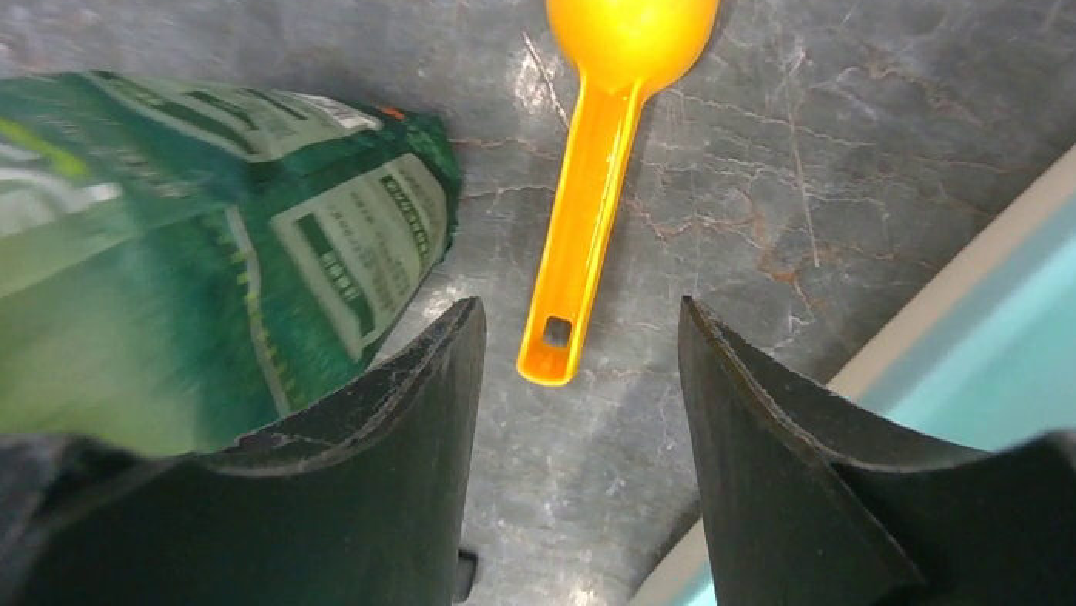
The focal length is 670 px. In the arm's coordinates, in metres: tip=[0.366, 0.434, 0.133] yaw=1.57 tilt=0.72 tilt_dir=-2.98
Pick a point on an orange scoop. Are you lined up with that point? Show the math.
Orange scoop: pixel (635, 5)
Going straight down, the gripper lands at: (623, 229)
Error right in the image: about 0.007 m
Error up in the image: about 0.079 m
Image right, in the arm's axes = (cos(yaw), sin(yaw)) = (cos(1.57), sin(1.57)) = (0.001, 1.000)
Image up, in the arm's axes = (-sin(yaw), cos(yaw)) = (-1.000, 0.001)
Move = error right * image right + error up * image up = 0.007 * (0.001, 1.000) + 0.079 * (-1.000, 0.001) = (-0.079, 0.007) m
New position = tip + move = (0.366, 0.434) + (-0.079, 0.007) = (0.287, 0.441) m
Length of the move = sqrt((-0.079)^2 + 0.007^2) = 0.079 m
Lined up (within 0.02 m)? 0.079 >= 0.02, so no
